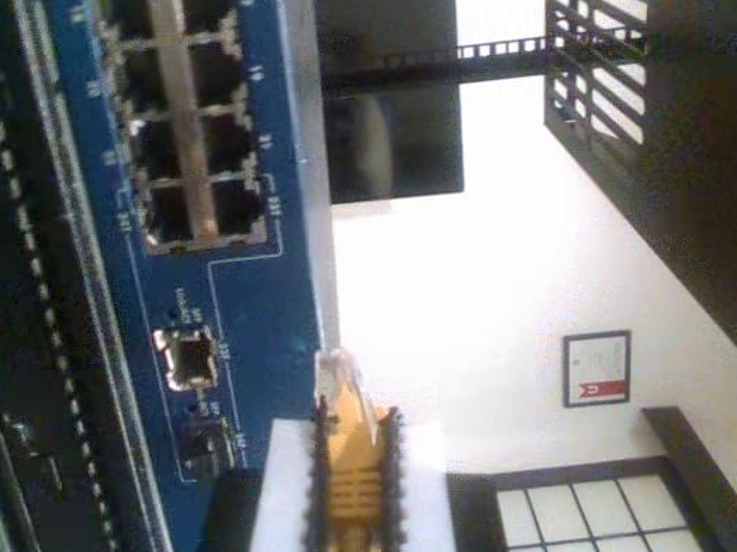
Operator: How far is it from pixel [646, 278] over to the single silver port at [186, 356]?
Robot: 329.5 centimetres
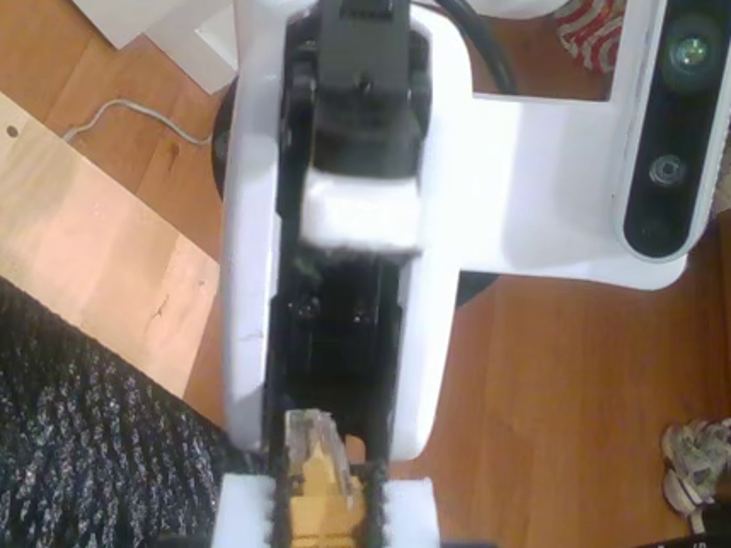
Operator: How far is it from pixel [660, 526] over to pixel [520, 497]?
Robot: 66.1 centimetres
